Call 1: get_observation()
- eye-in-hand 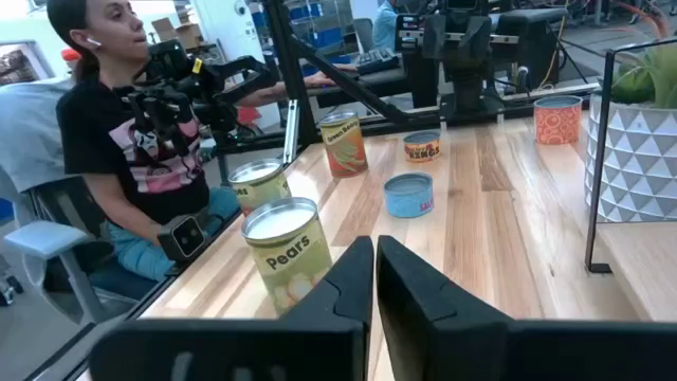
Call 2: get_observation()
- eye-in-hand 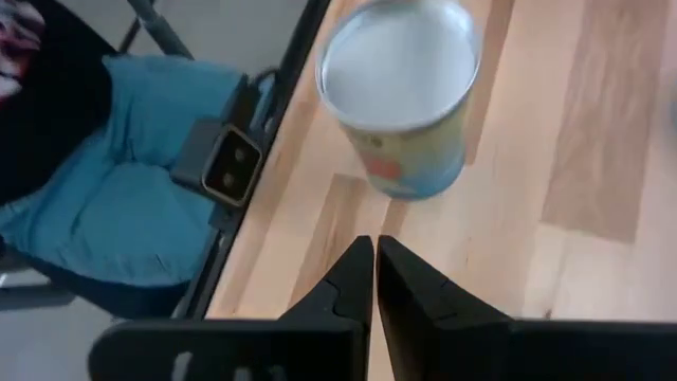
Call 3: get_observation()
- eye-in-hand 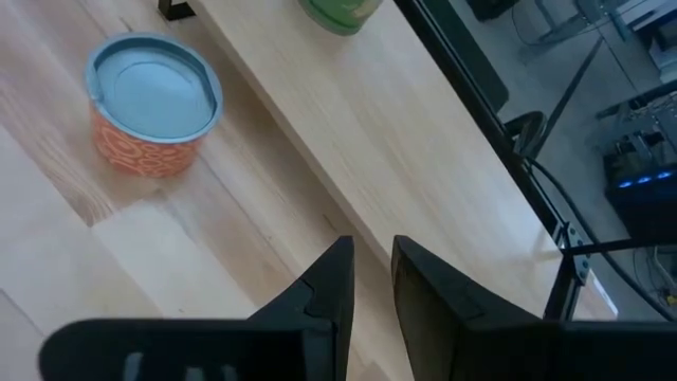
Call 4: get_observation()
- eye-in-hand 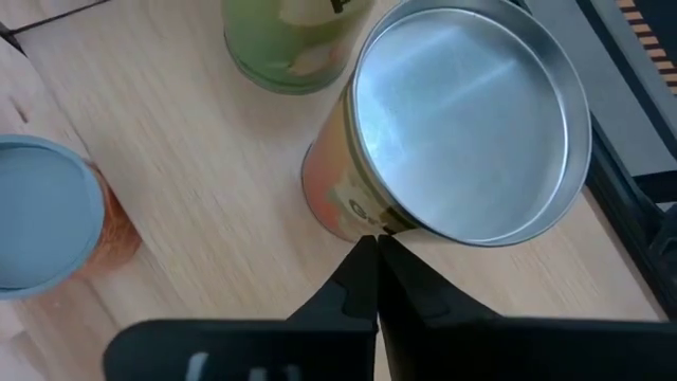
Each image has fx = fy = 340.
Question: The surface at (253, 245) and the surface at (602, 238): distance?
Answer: About 25.5 centimeters

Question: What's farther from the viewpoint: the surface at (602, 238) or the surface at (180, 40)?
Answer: The surface at (602, 238)

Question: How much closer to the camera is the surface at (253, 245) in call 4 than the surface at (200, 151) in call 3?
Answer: 7.9 centimeters

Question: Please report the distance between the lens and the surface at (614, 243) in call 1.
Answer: About 24.8 centimeters

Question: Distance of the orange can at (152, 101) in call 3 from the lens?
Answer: About 17.8 centimeters

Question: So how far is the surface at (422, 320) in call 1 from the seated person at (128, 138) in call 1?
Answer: About 76.0 centimeters

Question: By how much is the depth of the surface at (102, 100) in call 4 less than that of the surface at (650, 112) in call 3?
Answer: 209.3 centimeters

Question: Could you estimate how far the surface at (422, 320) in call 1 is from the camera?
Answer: About 6.2 centimeters

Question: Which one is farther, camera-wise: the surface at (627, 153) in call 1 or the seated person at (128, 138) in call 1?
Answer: The seated person at (128, 138) in call 1

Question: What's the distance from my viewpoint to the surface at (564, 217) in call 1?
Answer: About 36.3 centimeters

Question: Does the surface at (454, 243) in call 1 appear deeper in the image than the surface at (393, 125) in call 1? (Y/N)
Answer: N

